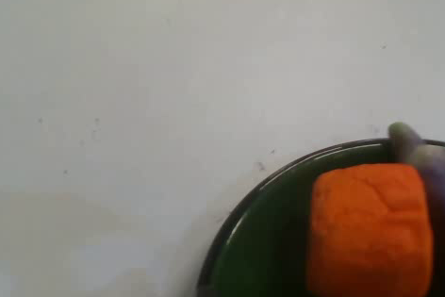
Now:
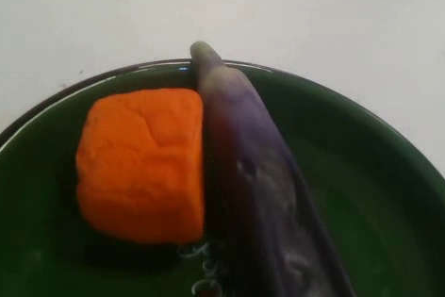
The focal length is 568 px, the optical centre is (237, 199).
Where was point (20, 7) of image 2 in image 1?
[213, 96]
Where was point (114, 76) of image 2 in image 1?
[322, 152]
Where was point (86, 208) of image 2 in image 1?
[320, 270]
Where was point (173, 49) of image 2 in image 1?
[349, 128]
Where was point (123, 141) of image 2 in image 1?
[358, 207]
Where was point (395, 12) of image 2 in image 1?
out of view
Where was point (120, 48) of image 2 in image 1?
[302, 129]
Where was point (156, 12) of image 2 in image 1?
[328, 96]
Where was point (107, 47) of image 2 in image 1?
[291, 128]
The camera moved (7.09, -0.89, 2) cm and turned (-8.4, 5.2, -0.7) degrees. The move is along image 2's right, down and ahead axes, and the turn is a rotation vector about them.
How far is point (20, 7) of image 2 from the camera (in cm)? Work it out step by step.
Match in image 1: (213, 96)
Lens distortion: small
Without the rotation = (213, 96) rotated by (8.4, -5.2, 0.7) degrees = (161, 5)
Parallax in x = 161 - 20 = 141 px
Pixels from centre = 161 - 237 = -76 px
Depth = (focal length × move right - pixels from centre × move ahead) / parallax = (568 × 7.09 - (-76) × 2) / 141 = (4027.12 - (-152)) / 141 = 4179.12 / 141 = 29.6 cm
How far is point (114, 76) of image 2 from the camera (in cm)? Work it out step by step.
Match in image 1: (322, 152)
Lens distortion: small
Without the rotation = (322, 152) rotated by (8.4, -5.2, 0.7) degrees = (272, 68)
Parallax in x = 272 - 114 = 158 px
Pixels from centre = 272 - 237 = 35 px
Depth = (focal length × move right - pixels from centre × move ahead) / parallax = (568 × 7.09 - 35 × 2) / 158 = (4027.12 - 70) / 158 = 3957.12 / 158 = 25.0 cm
